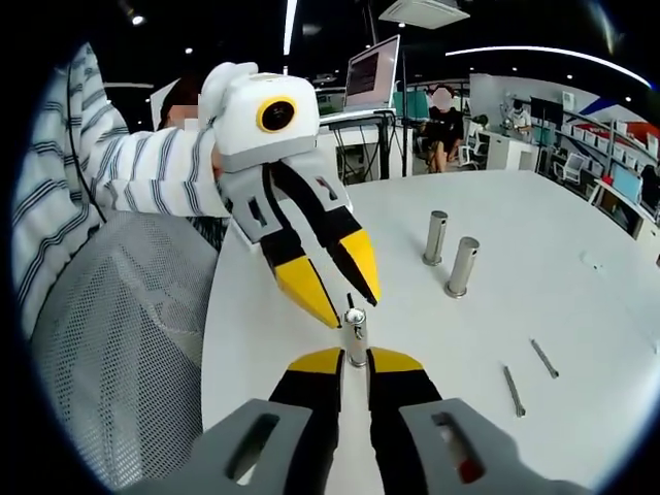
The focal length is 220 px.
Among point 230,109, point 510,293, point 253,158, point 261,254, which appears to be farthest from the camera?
point 261,254

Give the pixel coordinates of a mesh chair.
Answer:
[114, 341]

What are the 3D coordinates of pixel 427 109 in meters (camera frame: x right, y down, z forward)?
(0.649, -1.117, 1.360)

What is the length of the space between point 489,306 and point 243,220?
23.8cm

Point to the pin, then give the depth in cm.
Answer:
(356, 334), 13.3 cm

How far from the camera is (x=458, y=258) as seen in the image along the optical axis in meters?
0.189

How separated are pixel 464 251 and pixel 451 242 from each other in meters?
0.117

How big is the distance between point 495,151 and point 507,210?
10.393 ft

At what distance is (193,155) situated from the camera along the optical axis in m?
0.172

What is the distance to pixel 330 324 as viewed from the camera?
0.391 ft

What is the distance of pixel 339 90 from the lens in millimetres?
4177

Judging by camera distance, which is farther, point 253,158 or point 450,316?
point 450,316

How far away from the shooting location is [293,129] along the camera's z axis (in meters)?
0.129

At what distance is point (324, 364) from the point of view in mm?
90

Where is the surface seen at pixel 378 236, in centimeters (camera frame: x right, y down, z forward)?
(5.0, -2.3, 31.4)

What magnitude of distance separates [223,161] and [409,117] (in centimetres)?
182.1

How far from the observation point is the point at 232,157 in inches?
4.80

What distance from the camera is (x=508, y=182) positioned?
51.7cm

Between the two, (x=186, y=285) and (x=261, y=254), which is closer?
(x=186, y=285)
